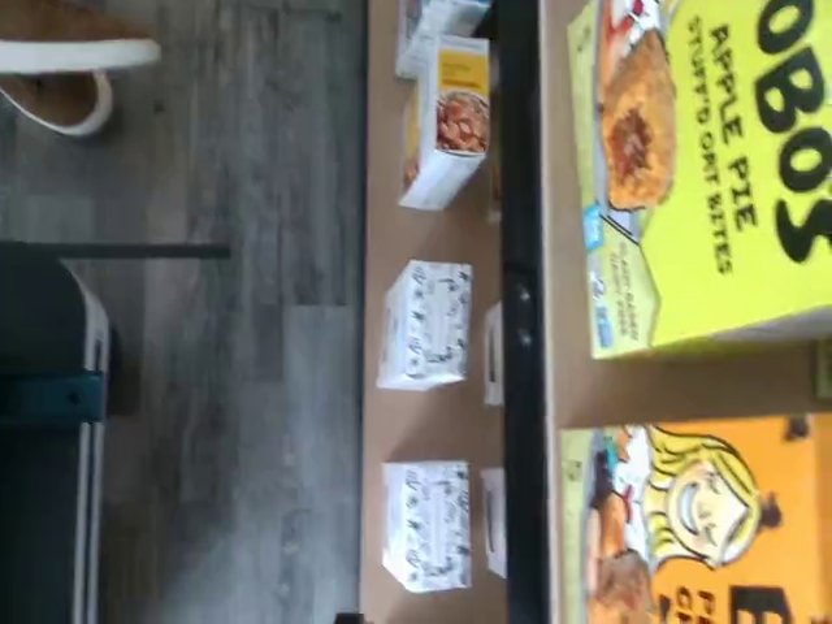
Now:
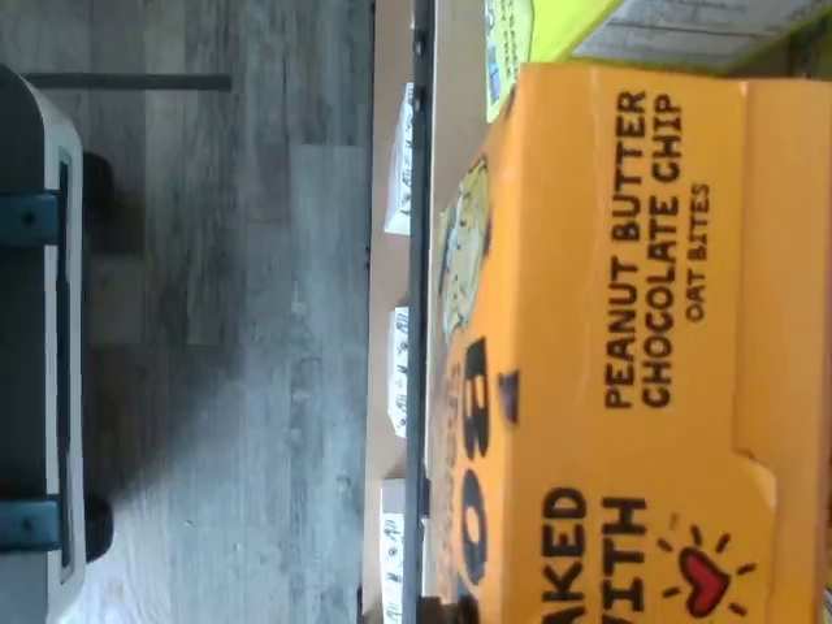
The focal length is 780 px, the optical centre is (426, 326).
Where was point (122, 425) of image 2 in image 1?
[111, 588]
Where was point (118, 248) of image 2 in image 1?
[114, 408]
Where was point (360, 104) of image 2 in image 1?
[349, 269]
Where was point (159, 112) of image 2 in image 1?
[159, 279]
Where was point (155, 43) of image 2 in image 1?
[157, 215]
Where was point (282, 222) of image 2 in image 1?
[275, 379]
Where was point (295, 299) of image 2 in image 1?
[286, 451]
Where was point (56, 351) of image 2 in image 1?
[87, 523]
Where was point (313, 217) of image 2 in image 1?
[305, 373]
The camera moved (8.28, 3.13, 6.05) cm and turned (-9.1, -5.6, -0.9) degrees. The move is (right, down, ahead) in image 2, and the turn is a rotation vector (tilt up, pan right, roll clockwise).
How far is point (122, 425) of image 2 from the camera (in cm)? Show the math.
Match in image 1: (111, 588)
Lens distortion: small
With the camera's turn undone = (111, 588) rotated by (9.1, 5.6, 0.9) degrees = (204, 446)
Shift in x = 204 - 122 = 82 px
Pixels from centre = 204 - 426 = -222 px
Depth = (focal length × move right - pixels from centre × move ahead) / shift = (780 × 8.28 - (-222) × 6.05) / 82 = (6458.4 - (-1343.1)) / 82 = 7801.5 / 82 = 95.1 cm
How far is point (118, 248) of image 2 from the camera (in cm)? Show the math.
Match in image 1: (114, 408)
Lens distortion: small
With the camera's turn undone = (114, 408) rotated by (9.1, 5.6, 0.9) degrees = (200, 279)
Shift in x = 200 - 118 = 82 px
Pixels from centre = 200 - 426 = -226 px
Depth = (focal length × move right - pixels from centre × move ahead) / shift = (780 × 8.28 - (-226) × 6.05) / 82 = (6458.4 - (-1367.3)) / 82 = 7825.7 / 82 = 95.4 cm
